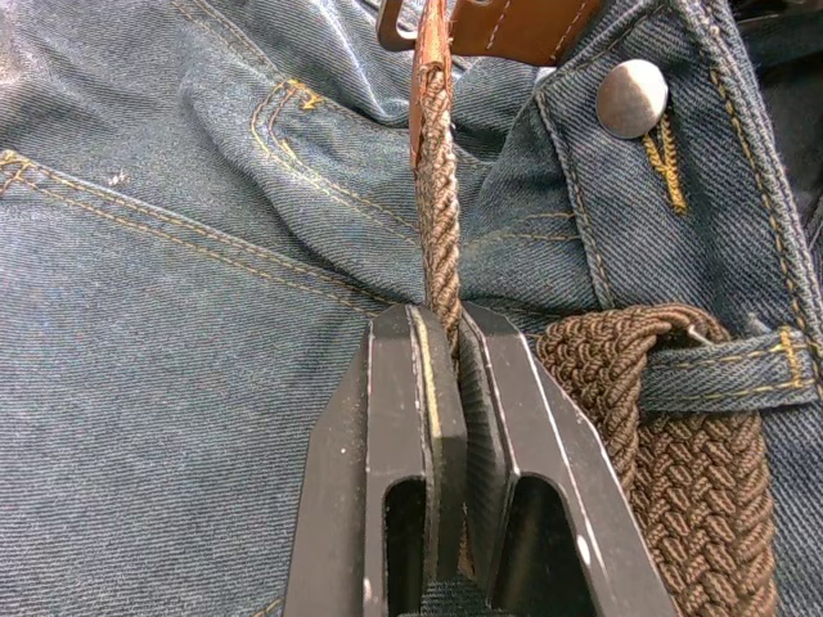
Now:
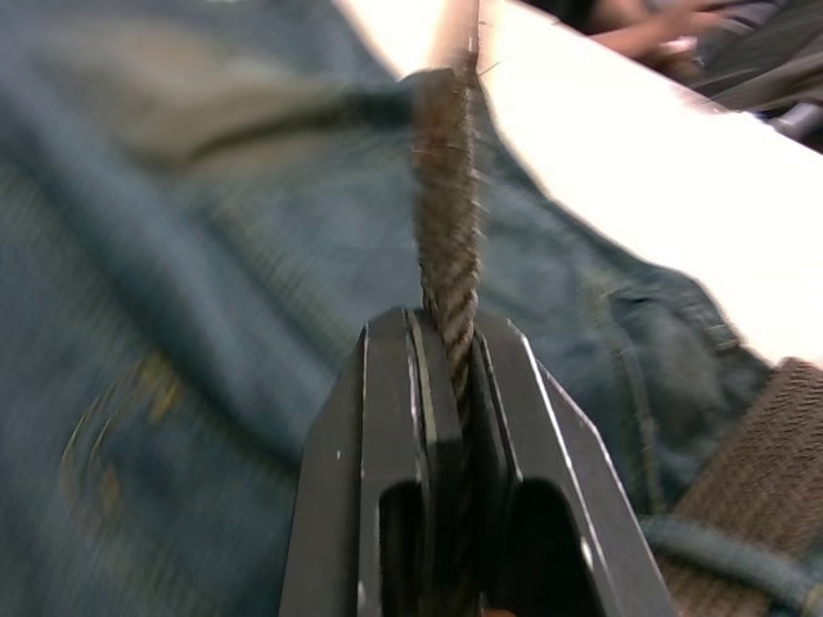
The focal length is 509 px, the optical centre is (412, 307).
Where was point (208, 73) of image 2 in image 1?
out of view
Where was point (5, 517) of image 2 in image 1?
[276, 223]
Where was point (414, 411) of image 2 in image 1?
on the gripper
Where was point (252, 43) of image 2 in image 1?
out of view
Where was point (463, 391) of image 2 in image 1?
on the gripper
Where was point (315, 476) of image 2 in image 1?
on the gripper
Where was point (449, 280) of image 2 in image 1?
moved
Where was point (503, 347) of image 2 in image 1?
on the gripper
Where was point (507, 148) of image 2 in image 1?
out of view
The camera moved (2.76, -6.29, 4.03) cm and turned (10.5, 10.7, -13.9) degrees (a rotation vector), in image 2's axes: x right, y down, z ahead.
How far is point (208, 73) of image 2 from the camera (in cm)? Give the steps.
Same point in image 1: out of view, so can't triangulate
Estimated depth: about 27.3 cm
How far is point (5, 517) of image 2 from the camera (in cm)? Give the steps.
Same point in image 1: (276, 223)
Lens distortion: small
With the camera's turn undone = (276, 223) rotated by (-10.5, -10.7, 13.9) degrees = (187, 271)
Parallax in y = 271 - 517 = -246 px
Pixels from centre = 271 - 307 = -36 px
Depth = (focal length * move down - pixels from centre * move ahead) / parallax = (509 * (-6.29) - (-36) * 4.03) / (-246) = (-3201.61 - (-145.08)) / (-246) = -3056.53 / (-246) = 12.4 cm
